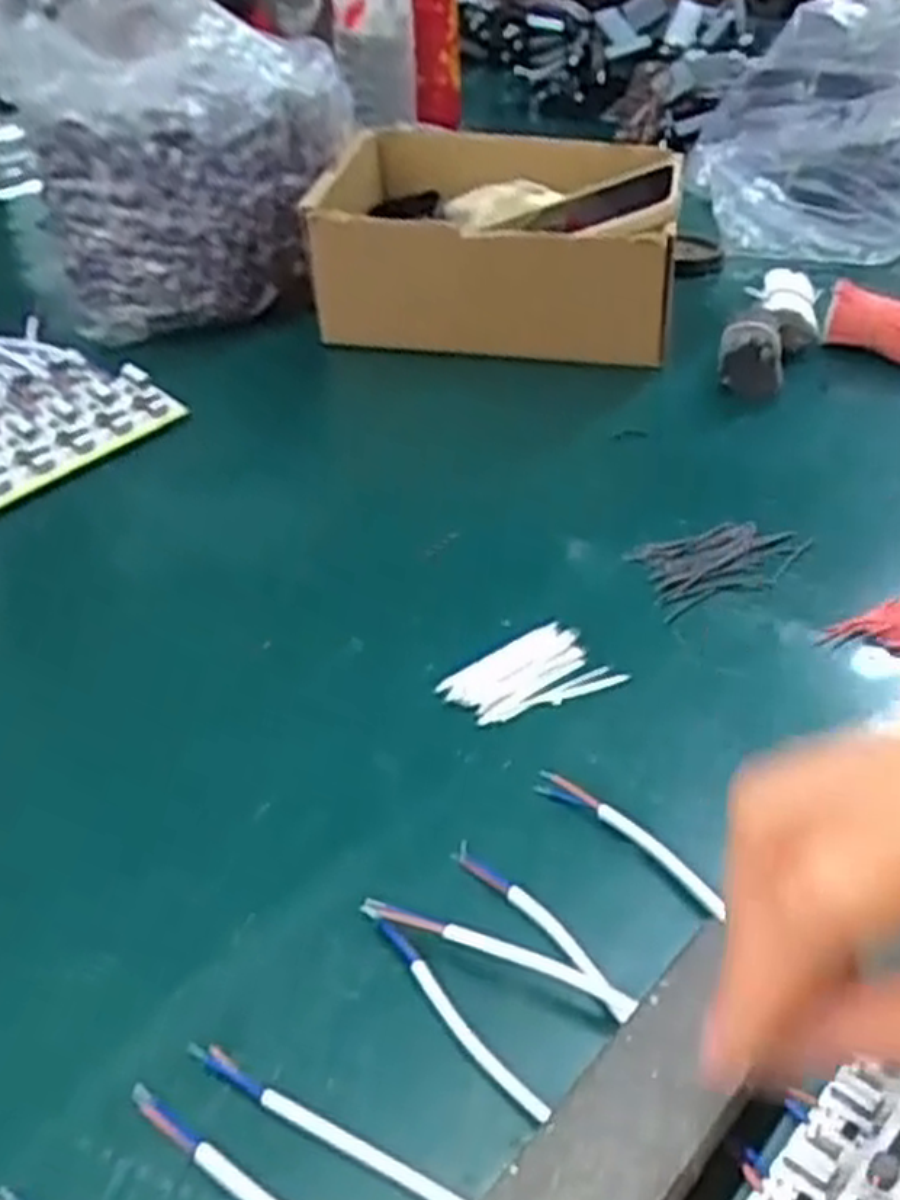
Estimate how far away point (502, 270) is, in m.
0.682
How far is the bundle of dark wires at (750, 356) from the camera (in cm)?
66.8
